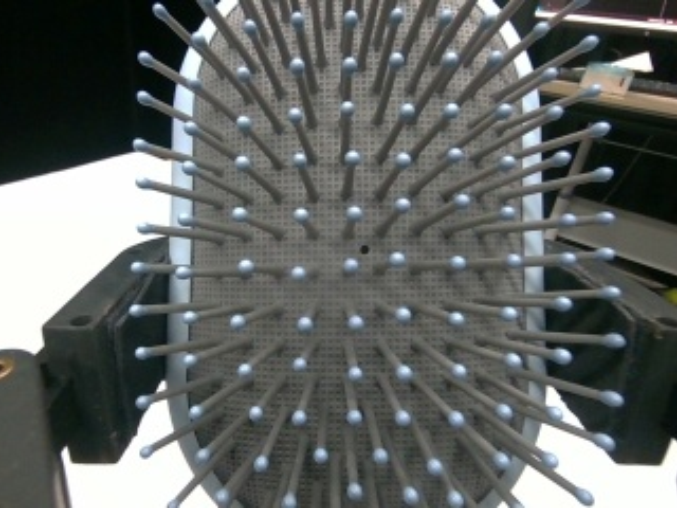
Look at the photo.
(1) Quick one: depth of the point at (x=223, y=418)? Reply in plain English.
Solution: The point at (x=223, y=418) sits about 3.1 in away.
(2) Let me know the depth of the bristles near (x=352, y=263). Reply in plain English.
Solution: About 3.1 in.
(3) distance camera the point at (x=108, y=64)
Reply in plain English.
Solution: About 46.2 in.
